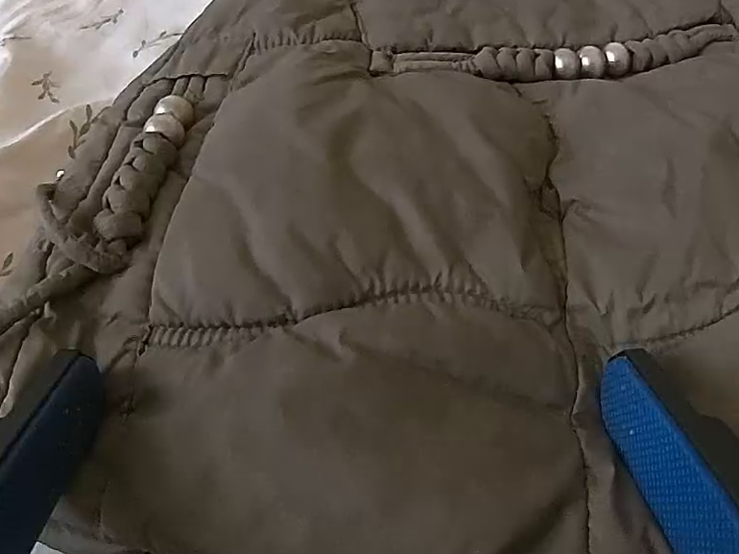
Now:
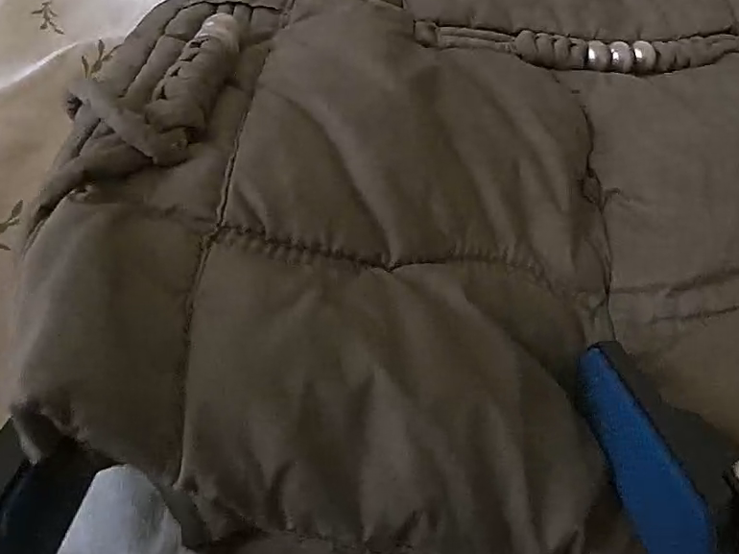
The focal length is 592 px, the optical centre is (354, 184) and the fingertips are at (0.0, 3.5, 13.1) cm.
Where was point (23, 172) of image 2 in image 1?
[7, 229]
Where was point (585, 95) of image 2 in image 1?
[551, 105]
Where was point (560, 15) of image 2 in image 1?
[524, 27]
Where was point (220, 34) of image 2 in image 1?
[165, 124]
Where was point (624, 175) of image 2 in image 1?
[583, 183]
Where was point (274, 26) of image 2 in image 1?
[223, 93]
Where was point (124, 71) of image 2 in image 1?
[87, 167]
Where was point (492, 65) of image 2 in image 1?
[441, 86]
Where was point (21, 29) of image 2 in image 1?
[18, 98]
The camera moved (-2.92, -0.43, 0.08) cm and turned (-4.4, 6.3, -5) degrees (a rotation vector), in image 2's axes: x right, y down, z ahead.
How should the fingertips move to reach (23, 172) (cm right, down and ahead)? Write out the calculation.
Same point in image 1: (7, 229)
Lens distortion: too large to triangulate
Depth ≈ 14.4 cm
Right of the camera ≈ -9.1 cm
Down from the camera ≈ -0.3 cm
From the fingertips = (right, down, depth) − fingertips = (-9.1, -0.3, 14.4) − (0.0, 3.5, 13.1) = (-9.1, -3.8, 1.3) cm
Between the fingers? no
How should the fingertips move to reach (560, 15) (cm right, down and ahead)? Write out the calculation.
Same point in image 1: (524, 27)
Lens distortion: noticeable, but triangulation still works here
With the camera's turn undone = (524, 27) rotated by (4.4, -6.3, 5) degrees = (473, -5)
Parallax in x = 473 − 560 = -87 px
Pixels from centre = 473 − 354 = 119 px
Depth = (focal length × move right − pixels from centre × move ahead) ÷ parallax = (592 × (-2.92) − 119 × 0.08) ÷ (-87) = (-1728.64 − 9.52) ÷ (-87) = -1738.16 ÷ (-87) = 20.0 cm
Right of the camera ≈ 7.5 cm
Down from the camera ≈ -6.1 cm
From the fingertips = (right, down, depth) − fingertips = (7.5, -6.1, 20.0) − (0.0, 3.5, 13.1) = (7.5, -9.6, 6.9) cm
Between the fingers? no
